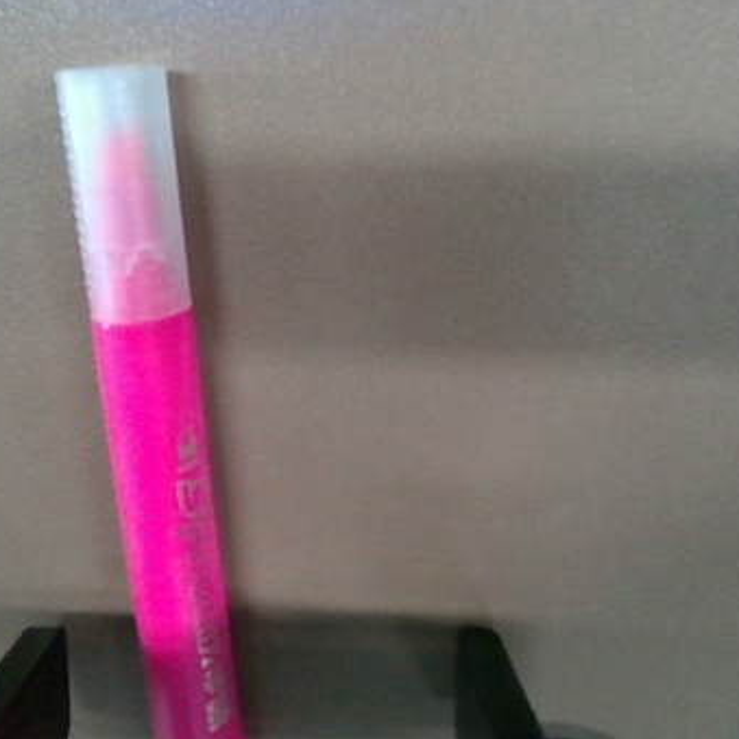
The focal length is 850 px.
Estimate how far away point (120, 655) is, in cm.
15.4
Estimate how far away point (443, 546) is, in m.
0.143
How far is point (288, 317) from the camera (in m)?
0.132
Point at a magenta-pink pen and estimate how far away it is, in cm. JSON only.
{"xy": [116, 127], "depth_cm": 11.7}
